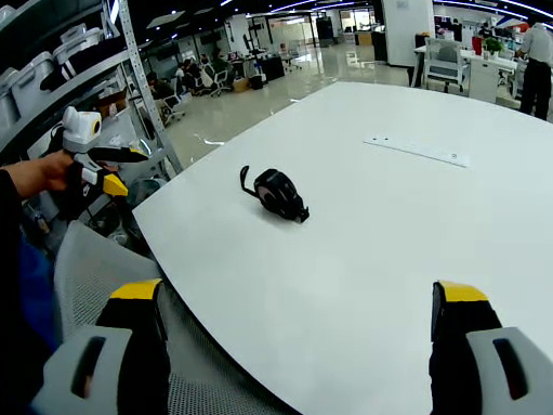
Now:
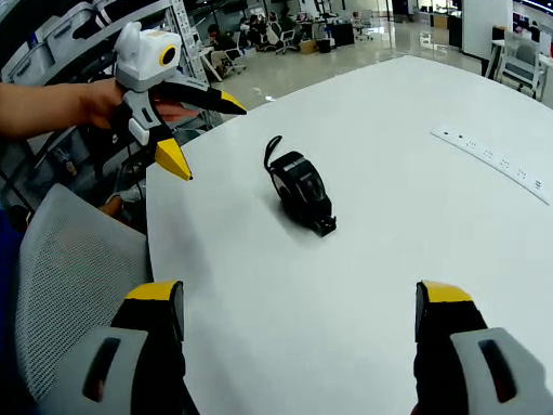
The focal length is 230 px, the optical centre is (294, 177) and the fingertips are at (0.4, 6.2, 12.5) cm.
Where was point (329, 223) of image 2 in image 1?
[304, 212]
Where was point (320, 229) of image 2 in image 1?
[298, 218]
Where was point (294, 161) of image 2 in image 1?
[273, 174]
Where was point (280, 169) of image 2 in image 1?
[264, 181]
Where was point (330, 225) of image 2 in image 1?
[305, 214]
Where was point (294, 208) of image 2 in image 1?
[277, 207]
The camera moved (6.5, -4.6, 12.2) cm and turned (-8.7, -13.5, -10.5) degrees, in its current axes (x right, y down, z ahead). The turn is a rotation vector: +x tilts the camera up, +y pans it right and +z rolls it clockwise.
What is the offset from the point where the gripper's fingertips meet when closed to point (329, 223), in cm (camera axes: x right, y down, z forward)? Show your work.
In image 1: (304, 212)
Lens distortion: small
With the camera's turn undone = (304, 212) rotated by (8.7, 13.5, 10.5) degrees = (356, 184)
Shift in y = 184 - 223 = -39 px
Pixels from centre = 184 - 177 = 7 px
Depth = (focal length * move down - pixels from centre * move ahead) / shift = (230 * (-4.6) - 7 * 12.2) / (-39) = (-1058 - 85.4) / (-39) = -1143.4 / (-39) = 29.3 cm
Right of the camera: about 4.7 cm
Down from the camera: about 6.1 cm
Offset = (right, down, depth) - fingertips = (4.7, 6.1, 29.3) - (0.4, 6.2, 12.5) = (4.3, -0.1, 16.8) cm
Between the fingers? no
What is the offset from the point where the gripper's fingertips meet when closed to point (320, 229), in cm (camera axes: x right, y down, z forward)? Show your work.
In image 1: (298, 218)
Lens distortion: small
With the camera's turn undone = (298, 218) rotated by (8.7, 13.5, 10.5) degrees = (348, 188)
Shift in y = 188 - 229 = -41 px
Pixels from centre = 188 - 177 = 11 px
Depth = (focal length * move down - pixels from centre * move ahead) / shift = (230 * (-4.6) - 11 * 12.2) / (-41) = (-1058 - 134.2) / (-41) = -1192.2 / (-41) = 29.1 cm
Right of the camera: about 3.4 cm
Down from the camera: about 6.8 cm
Offset = (right, down, depth) - fingertips = (3.4, 6.8, 29.1) - (0.4, 6.2, 12.5) = (3.0, 0.6, 16.6) cm
Between the fingers? no
